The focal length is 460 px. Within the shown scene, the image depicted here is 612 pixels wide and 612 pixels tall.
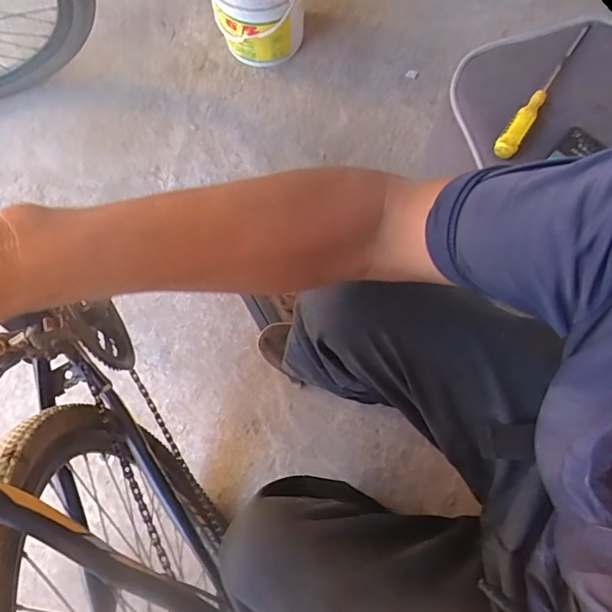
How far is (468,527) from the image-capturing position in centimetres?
50.4

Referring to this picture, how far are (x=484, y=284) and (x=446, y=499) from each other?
66.0cm

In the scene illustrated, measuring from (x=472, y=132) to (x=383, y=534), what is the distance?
495 mm

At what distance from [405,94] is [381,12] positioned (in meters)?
0.29

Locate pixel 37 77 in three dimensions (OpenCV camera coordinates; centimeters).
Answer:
(-60.2, -51.3, 103.8)

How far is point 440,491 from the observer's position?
817 millimetres

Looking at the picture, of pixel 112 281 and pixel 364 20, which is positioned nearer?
pixel 112 281

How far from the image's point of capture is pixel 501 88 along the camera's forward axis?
61.9cm

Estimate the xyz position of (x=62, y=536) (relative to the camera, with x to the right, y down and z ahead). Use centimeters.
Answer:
(-18.1, 17.1, 34.3)

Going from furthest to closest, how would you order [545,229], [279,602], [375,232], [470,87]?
[470,87] → [279,602] → [375,232] → [545,229]

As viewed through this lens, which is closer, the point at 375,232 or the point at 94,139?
the point at 375,232

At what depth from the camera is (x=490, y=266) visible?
261 mm

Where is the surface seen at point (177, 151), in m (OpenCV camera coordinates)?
(-0.279, -0.336, 1.006)

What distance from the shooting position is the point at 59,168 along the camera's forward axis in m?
0.99

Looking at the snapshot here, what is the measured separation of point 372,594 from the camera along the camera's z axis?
1.334 feet

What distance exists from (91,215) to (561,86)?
60.5 centimetres

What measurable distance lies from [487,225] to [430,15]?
3.099ft

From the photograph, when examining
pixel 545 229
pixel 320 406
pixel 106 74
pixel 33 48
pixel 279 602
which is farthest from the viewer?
pixel 106 74

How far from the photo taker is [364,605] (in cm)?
40.3

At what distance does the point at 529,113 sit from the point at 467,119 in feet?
0.24

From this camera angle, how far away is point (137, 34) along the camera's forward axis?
1072 mm

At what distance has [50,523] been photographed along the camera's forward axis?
33.5 centimetres

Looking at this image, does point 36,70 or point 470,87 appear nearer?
point 470,87
